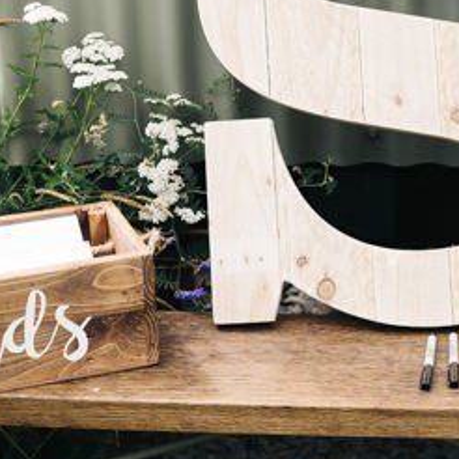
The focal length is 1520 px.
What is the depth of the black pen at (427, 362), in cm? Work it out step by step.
Edges: (432, 333), (424, 391)
Actual span parallel to the image plane ≈ 11.9 cm
Span in the image = √((432 − 424)² + (391 − 333)²) = 59 px
Distance = focal length × actual span / span in the image = 1520 × 11.9 / 59 = 306.6 cm
